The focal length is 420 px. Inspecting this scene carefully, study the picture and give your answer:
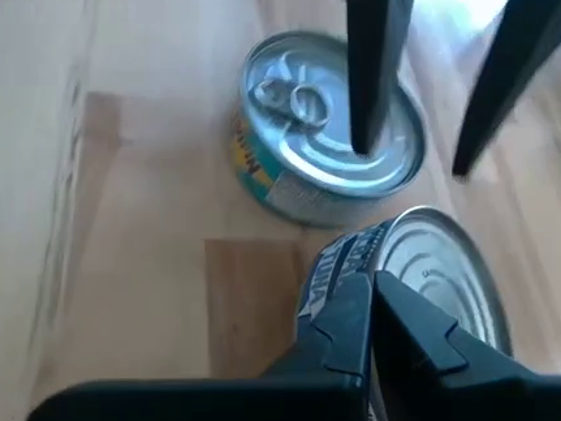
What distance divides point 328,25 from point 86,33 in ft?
0.43

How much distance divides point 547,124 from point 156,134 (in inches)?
10.64

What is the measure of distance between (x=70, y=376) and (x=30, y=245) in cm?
4.4

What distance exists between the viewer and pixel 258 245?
0.564ft

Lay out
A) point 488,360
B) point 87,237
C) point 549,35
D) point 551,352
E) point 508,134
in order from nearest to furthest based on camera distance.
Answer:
point 488,360 < point 549,35 < point 87,237 < point 551,352 < point 508,134

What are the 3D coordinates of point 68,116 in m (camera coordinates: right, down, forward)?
(-0.079, -0.035, 0.171)

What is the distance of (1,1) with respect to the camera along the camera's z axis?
186 millimetres

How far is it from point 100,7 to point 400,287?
0.19 m

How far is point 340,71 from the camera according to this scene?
18.7cm

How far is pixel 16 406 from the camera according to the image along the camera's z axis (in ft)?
0.41

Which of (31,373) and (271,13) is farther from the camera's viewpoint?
(271,13)

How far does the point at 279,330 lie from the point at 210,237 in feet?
0.14

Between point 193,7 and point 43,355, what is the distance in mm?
171

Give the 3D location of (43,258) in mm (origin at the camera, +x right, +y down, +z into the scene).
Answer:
(-76, 16, 146)

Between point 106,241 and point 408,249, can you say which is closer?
point 408,249

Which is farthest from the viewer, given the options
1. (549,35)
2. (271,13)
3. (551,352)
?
(271,13)

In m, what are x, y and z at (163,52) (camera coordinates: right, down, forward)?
(-0.052, -0.072, 0.201)

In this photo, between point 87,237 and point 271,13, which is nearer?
point 87,237

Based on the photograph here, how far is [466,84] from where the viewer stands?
27.5 centimetres

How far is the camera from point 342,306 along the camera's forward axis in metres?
0.08

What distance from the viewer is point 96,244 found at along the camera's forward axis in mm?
153

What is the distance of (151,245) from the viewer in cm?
15.9

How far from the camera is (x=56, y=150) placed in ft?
0.54
